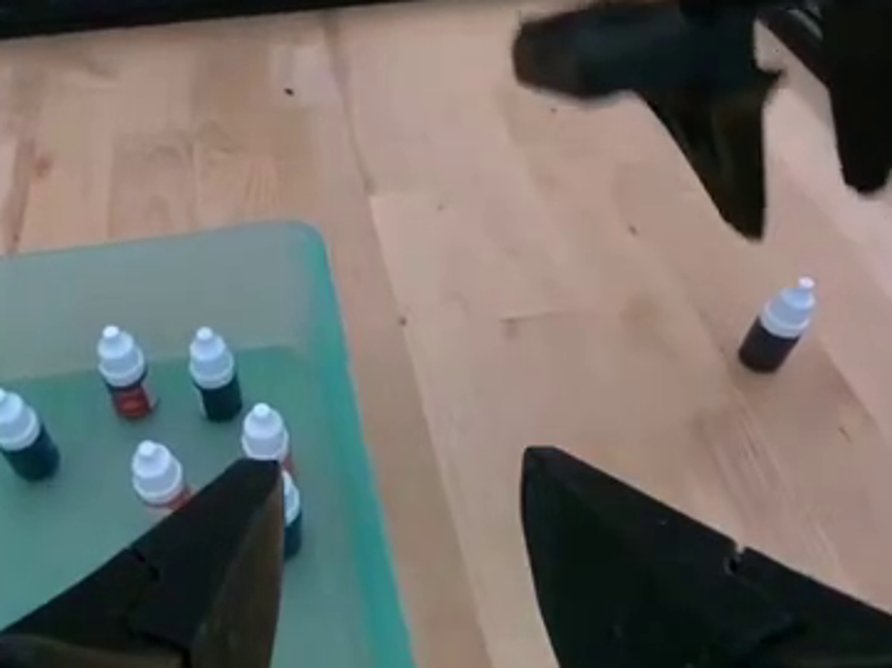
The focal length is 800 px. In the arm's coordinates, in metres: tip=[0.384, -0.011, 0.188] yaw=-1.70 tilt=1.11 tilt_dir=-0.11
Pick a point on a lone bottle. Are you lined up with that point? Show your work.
Lone bottle: pixel (779, 325)
Spot straight below the gripper: below the picture
Gap right in the picture ≈ 0.173 m
Gap up in the picture ≈ 0.172 m
Picture right, in the arm's axes = (cos(yaw), sin(yaw)) = (cos(-1.70), sin(-1.70)) = (-0.129, -0.992)
Picture up, in the arm's axes = (-sin(yaw), cos(yaw)) = (0.992, -0.129)
Move = gap right × picture right + gap up × picture up = 0.173 × (-0.129, -0.992) + 0.172 × (0.992, -0.129) = (0.148, -0.194) m
Target = tip + move = (0.384, -0.011) + (0.148, -0.194) = (0.532, -0.205) m
Length of the move = √(0.148² + (-0.194)²) = 0.244 m
Lined up (within 0.02 m)? 0.244 ≥ 0.02, so no
